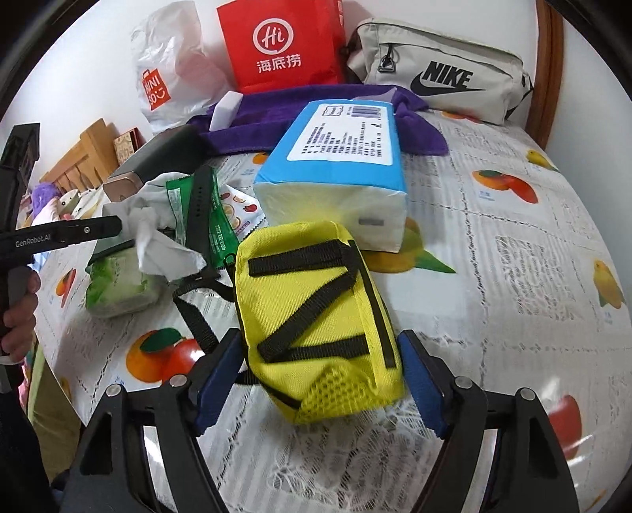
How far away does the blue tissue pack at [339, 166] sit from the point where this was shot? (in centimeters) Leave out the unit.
13

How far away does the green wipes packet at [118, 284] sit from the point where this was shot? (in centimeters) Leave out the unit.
13

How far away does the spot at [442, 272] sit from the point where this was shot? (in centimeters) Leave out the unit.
15

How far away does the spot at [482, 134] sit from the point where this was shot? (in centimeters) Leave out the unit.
28

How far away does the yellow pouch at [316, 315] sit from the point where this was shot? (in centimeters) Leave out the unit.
11

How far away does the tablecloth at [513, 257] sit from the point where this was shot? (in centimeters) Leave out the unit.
15

